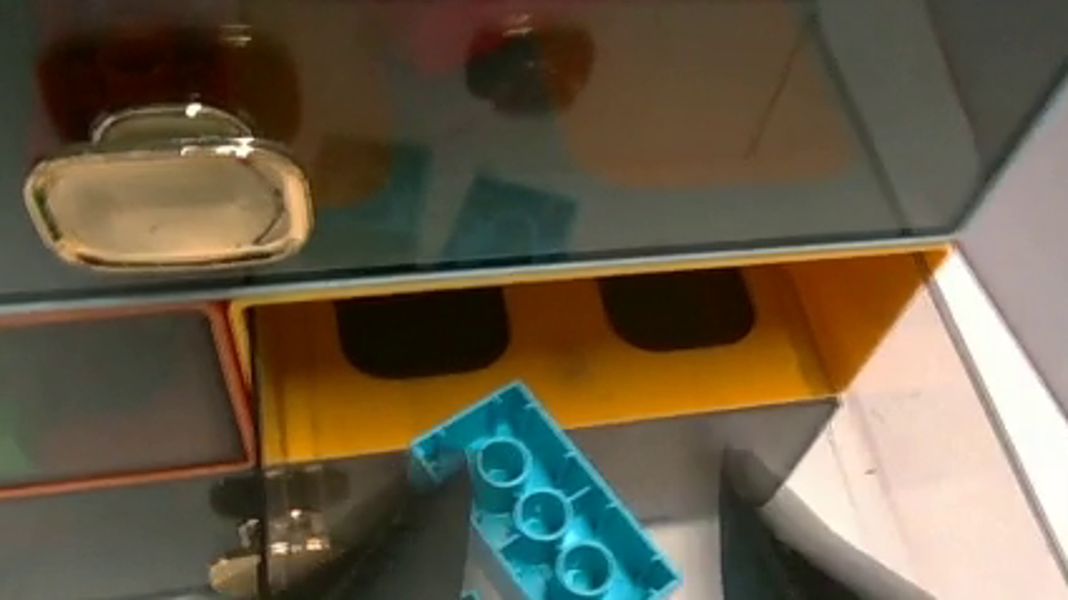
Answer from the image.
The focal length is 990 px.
[request] Tap the cyan lego @ x=569, y=556 on its right side, camera view. Does the cyan lego @ x=569, y=556 end up farther or closer, relative to the handle @ x=172, y=187?
A: closer
B: farther
[reply] A
[request] If the rule is 'grab the cyan lego @ x=569, y=556 unless it is farther from the camera than the handle @ x=172, y=187', should the cyan lego @ x=569, y=556 be grabbed?
A: no
B: yes
[reply] A
[request] Which edge of the image, left or right, should be trimmed inward to remove the cyan lego @ x=569, y=556 while keeping the handle @ x=172, y=187?
A: right
B: left
[reply] A
[request] Hooking the drawer @ x=363, y=372 and towing it rightward across the picture would take it which way, away from the centre or toward the centre?
A: away from the centre
B: toward the centre
[reply] B
